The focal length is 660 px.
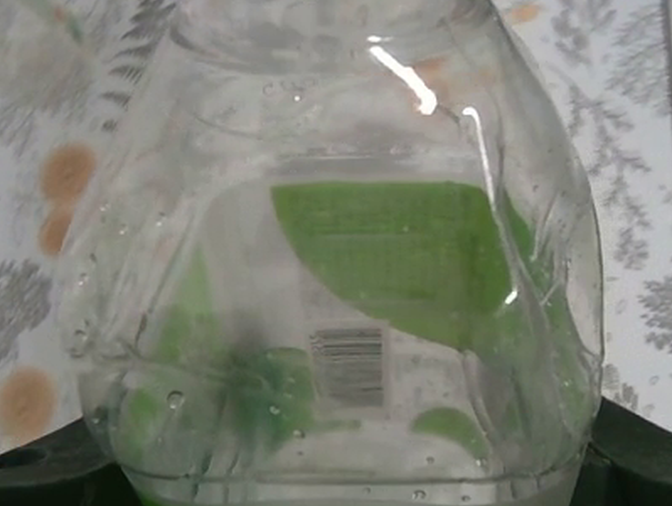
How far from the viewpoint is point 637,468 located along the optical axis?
0.065 metres

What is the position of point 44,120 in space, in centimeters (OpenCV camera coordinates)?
(-19.6, -8.9, 45.0)

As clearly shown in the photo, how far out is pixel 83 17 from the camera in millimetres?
464

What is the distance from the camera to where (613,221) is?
1.147ft

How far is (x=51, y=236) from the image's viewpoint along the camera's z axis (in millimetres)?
428

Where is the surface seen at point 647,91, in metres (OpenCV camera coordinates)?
(0.175, -0.090, 0.362)

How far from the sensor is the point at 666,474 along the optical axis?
61 mm

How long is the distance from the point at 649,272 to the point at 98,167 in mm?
337

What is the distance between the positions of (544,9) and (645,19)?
58 millimetres

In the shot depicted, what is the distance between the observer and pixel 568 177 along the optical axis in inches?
14.15

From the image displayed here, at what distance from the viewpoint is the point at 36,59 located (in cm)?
41.6

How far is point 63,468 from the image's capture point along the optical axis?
0.232 feet

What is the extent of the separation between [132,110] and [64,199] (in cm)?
7.3

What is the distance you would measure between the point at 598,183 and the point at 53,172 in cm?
34.0

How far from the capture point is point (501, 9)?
39.2 centimetres

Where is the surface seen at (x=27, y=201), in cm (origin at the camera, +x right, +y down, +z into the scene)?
(-20.1, -3.4, 43.8)
